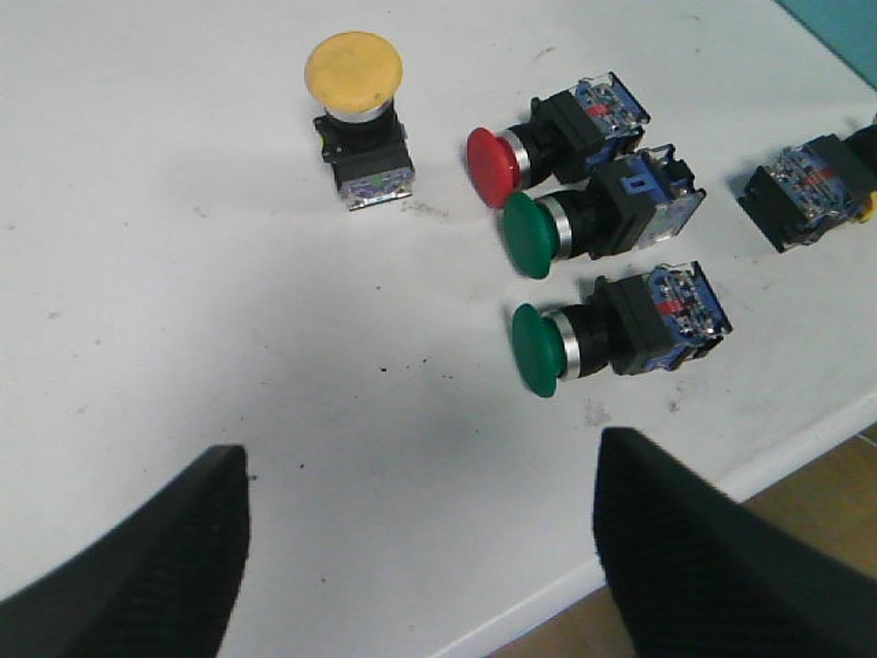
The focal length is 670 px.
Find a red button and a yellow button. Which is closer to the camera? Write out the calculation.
Red button: at (495, 172), depth ≈ 28.6 cm
Yellow button: at (354, 69), depth ≈ 24.9 cm
Compare the depths: 24.9 < 28.6
Answer: yellow button
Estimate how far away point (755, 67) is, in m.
0.34
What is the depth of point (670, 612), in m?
0.09
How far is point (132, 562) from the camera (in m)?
0.08
